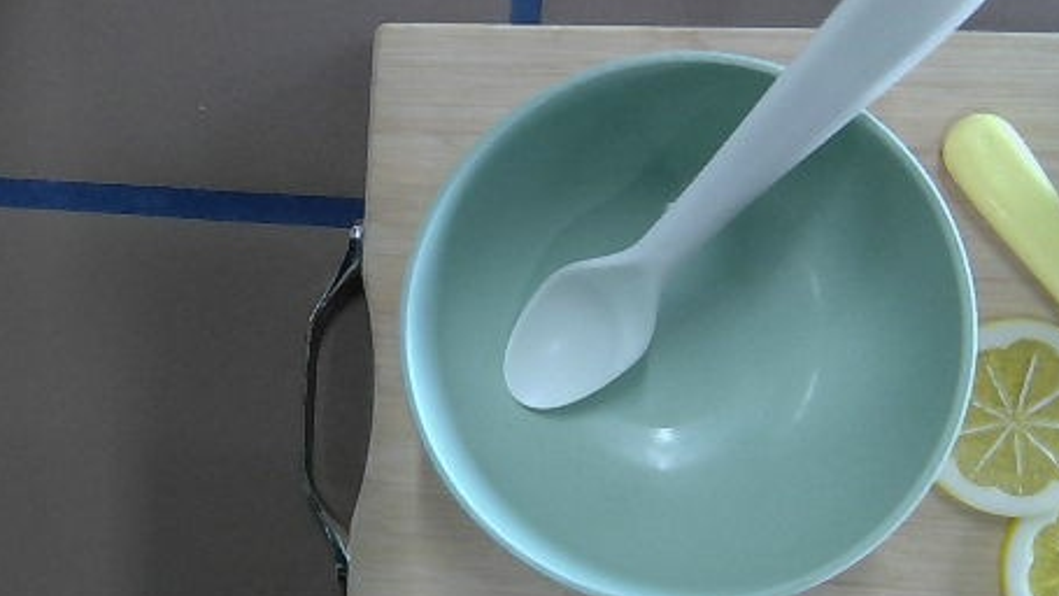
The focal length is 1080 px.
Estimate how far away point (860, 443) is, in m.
0.275
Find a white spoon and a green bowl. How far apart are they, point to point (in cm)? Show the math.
White spoon: at (583, 329), depth ≈ 30.1 cm
Green bowl: at (780, 429), depth ≈ 29.5 cm
Offset across the image ≈ 6.0 cm
Depth offset = 30.1 − 29.5 = 0.6 cm
Straight-line distance = √(offset across the image² + depth offset²) = √(6.0² + 0.6²) = 6.0 cm
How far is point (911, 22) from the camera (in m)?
0.233
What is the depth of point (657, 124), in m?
0.285
